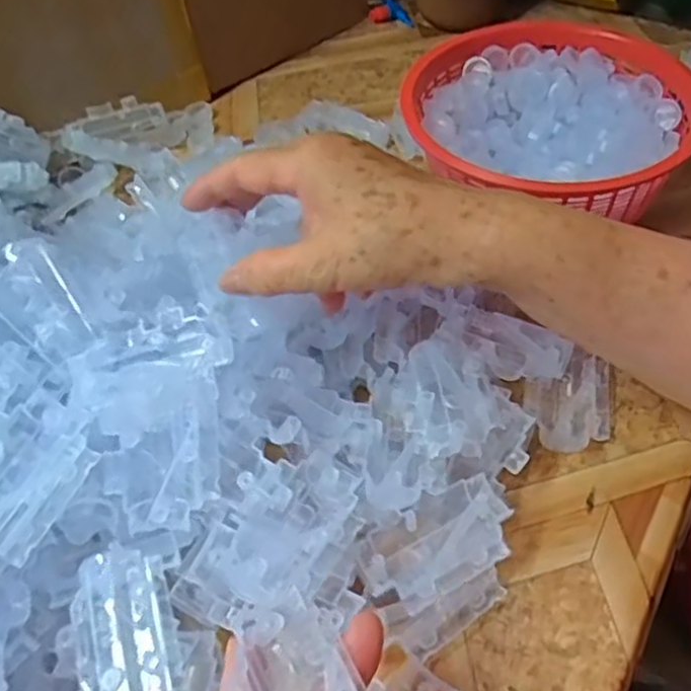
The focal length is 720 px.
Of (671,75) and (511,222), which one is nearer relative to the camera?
(511,222)

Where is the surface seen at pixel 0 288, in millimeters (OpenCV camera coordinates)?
(-152, -26, 336)

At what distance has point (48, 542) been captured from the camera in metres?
0.314

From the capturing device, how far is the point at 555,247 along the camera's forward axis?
0.299m

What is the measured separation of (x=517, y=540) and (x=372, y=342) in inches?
4.97

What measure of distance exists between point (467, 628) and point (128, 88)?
0.455m

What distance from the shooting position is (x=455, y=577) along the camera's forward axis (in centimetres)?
31.4

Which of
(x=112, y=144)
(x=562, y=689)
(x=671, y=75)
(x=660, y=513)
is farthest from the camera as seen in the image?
(x=112, y=144)

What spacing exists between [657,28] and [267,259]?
53.7 centimetres

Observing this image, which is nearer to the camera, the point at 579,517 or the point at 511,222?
the point at 511,222

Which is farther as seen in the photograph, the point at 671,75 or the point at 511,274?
the point at 671,75

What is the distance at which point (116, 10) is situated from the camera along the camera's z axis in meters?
0.523

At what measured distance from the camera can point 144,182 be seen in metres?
0.480

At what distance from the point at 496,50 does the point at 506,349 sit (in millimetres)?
243

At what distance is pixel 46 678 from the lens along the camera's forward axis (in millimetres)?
304

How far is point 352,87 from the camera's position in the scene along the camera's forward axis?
61.8 cm

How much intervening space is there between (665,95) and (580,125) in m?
0.061

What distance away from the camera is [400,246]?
0.304 metres

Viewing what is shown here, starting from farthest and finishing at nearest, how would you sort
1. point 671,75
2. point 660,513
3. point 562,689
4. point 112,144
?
point 112,144, point 671,75, point 660,513, point 562,689

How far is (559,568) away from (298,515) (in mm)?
122

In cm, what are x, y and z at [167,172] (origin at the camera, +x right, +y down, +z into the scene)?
(-11.9, -11.7, 49.4)

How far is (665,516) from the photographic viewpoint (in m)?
0.337

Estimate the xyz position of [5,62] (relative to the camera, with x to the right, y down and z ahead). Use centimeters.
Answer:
(-22.8, -19.2, 50.0)
